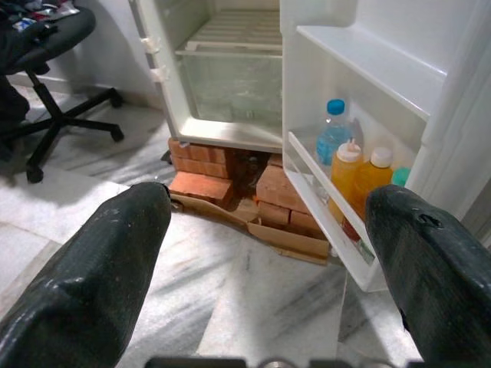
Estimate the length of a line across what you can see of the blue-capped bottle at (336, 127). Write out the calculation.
Actual size ≈ 11.6 cm
Endpoints: (326, 165), (344, 102)
Size in pixels = √((344 - 326)² + (165 - 102)²) = 66 px
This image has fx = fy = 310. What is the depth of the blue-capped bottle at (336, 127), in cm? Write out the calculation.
Depth = focal length · actual size / size in pixels = 310 · 11.6 / 66 = 54.5 cm
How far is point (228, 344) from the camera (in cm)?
74.2
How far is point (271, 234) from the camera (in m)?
0.886
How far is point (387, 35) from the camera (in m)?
0.416
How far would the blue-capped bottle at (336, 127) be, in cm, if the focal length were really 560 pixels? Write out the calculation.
Depth = focal length · actual size / size in pixels = 560 · 11.6 / 66 = 98.4 cm
